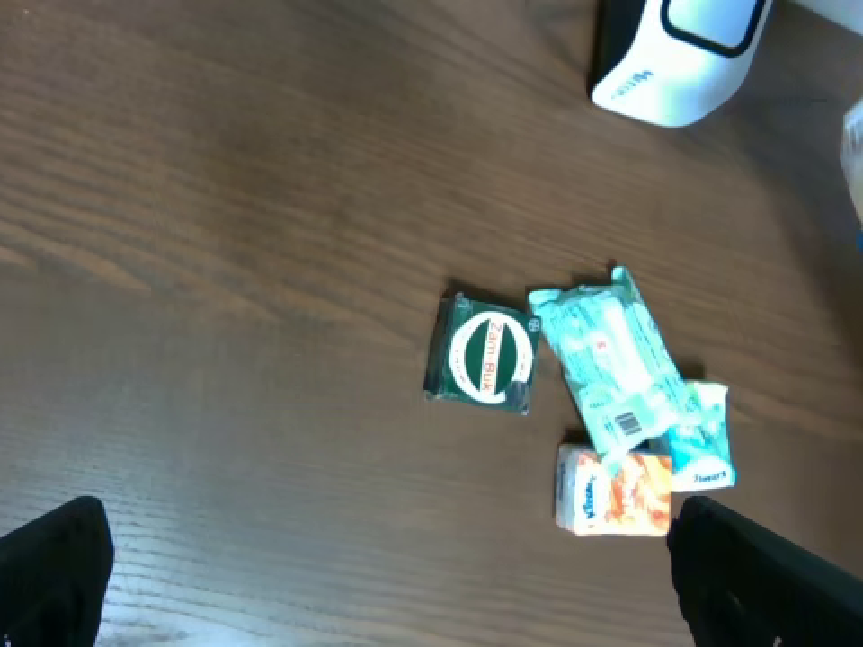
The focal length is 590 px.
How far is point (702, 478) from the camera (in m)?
0.40
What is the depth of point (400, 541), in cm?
36.2
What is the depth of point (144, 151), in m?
0.33
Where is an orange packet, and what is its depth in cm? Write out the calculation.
Location: (617, 489)
Opposite edges: (554, 489), (669, 492)
Span in pixels = √((669 - 554)² + (492 - 489)²) = 115 px
Real span ≈ 7.6 cm
Depth = focal length × real span / span in pixels = 590 × 7.6 / 115 = 39.0 cm
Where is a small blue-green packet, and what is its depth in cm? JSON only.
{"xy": [700, 441], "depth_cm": 39.2}
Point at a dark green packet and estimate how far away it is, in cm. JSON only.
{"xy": [486, 353], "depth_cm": 35.8}
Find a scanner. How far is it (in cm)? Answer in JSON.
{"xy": [676, 65], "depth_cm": 36.2}
